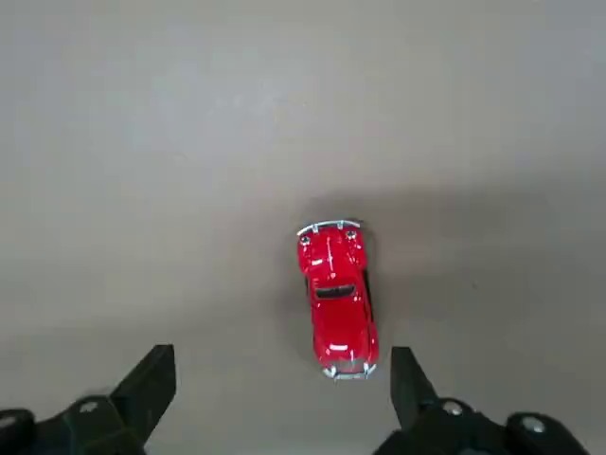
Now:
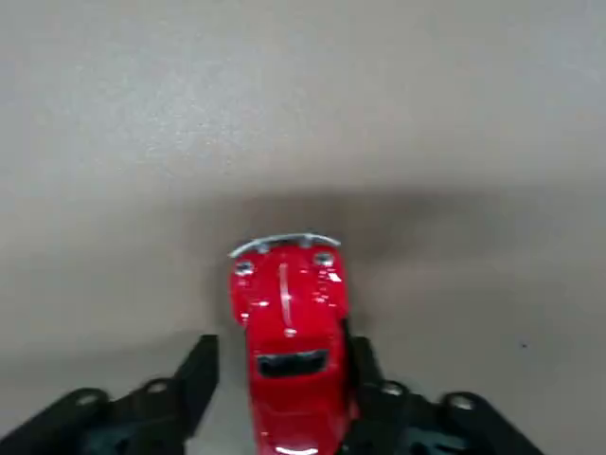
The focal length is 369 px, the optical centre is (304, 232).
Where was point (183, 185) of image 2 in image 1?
[269, 186]
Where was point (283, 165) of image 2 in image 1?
[329, 172]
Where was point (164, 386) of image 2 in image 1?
on the gripper
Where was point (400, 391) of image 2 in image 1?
on the gripper
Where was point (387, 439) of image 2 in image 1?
on the gripper
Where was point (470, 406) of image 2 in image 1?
on the gripper
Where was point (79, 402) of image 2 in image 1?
on the gripper
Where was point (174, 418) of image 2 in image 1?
on the gripper
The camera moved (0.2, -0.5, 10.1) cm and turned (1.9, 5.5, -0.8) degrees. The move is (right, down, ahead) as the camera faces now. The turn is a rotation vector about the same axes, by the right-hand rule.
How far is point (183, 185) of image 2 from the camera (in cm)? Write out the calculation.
Match in image 1: (269, 186)
Lens distortion: small
Without the rotation = (269, 186) rotated by (-1.9, -5.5, 0.8) degrees = (234, 197)
Parallax in x = 234 - 183 = 51 px
Pixels from centre = 234 - 304 = -70 px
Depth = (focal length * move right - pixels from centre * move ahead) / parallax = (369 * 0.2 - (-70) * 10.1) / 51 = (73.8 - (-707)) / 51 = 780.8 / 51 = 15.3 cm
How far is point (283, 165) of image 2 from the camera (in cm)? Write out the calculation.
Match in image 1: (329, 172)
Lens distortion: small
Without the rotation = (329, 172) rotated by (-1.9, -5.5, 0.8) degrees = (294, 185)
Parallax in y = 185 - 165 = 20 px
Pixels from centre = 185 - 232 = -47 px
Depth = (focal length * move down - pixels from centre * move ahead) / parallax = (369 * (-0.5) - (-47) * 10.1) / 20 = (-184.5 - (-474.7)) / 20 = 290.2 / 20 = 14.5 cm
